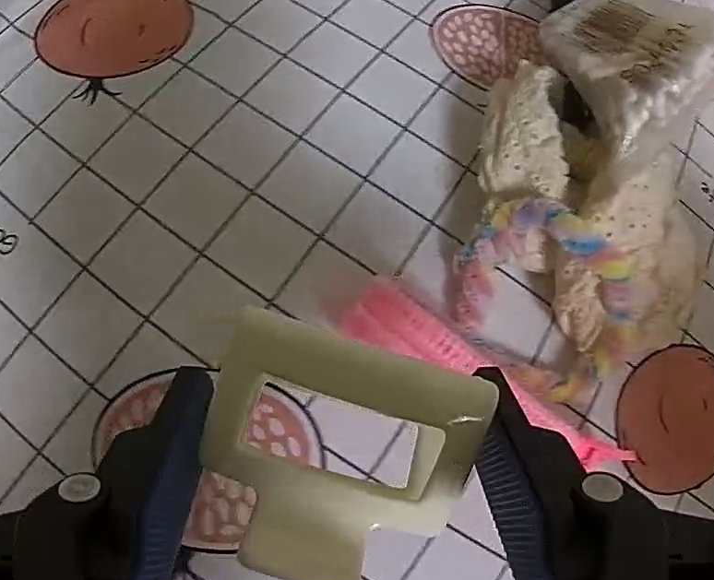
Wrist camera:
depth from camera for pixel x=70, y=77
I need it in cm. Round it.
20 cm.
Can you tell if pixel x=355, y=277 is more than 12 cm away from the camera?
Yes.
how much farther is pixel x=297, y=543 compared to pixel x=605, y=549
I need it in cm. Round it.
4 cm.
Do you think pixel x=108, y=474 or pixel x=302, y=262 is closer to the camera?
Pixel x=108, y=474.
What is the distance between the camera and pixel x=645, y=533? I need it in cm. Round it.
7 cm.
